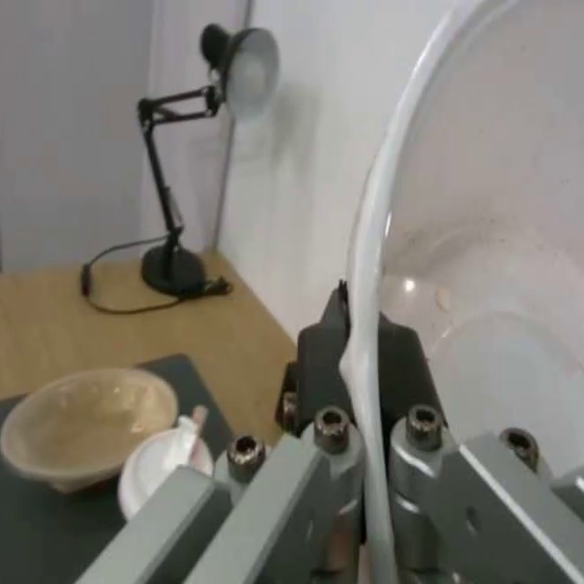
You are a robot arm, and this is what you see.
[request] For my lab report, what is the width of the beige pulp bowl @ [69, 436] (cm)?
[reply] 14.9 cm
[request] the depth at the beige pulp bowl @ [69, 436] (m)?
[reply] 0.581 m
